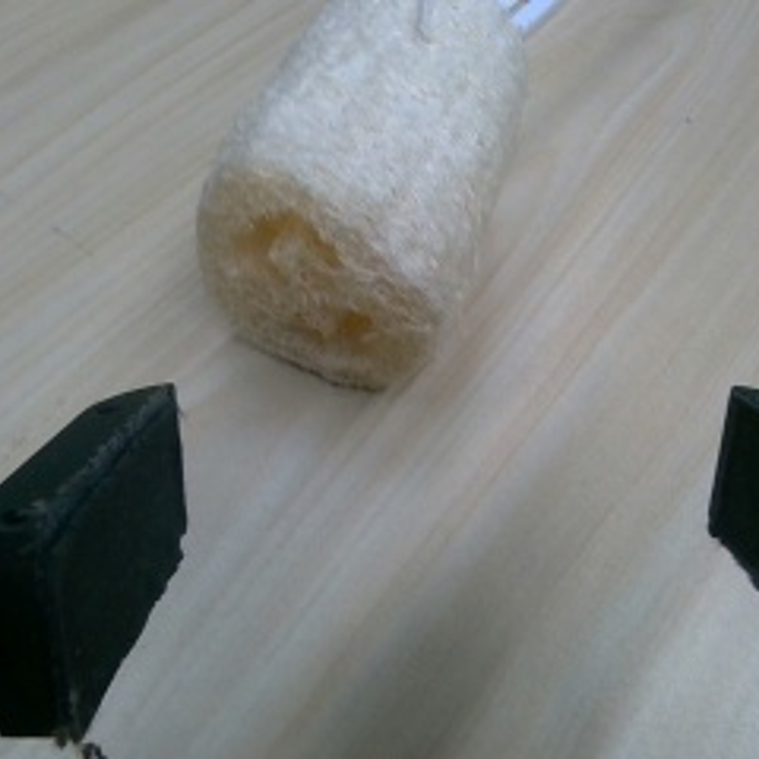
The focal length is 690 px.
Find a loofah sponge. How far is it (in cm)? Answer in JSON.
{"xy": [358, 197], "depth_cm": 13.1}
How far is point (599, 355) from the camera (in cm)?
18.2
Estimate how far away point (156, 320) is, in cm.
18.8
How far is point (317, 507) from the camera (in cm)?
16.2
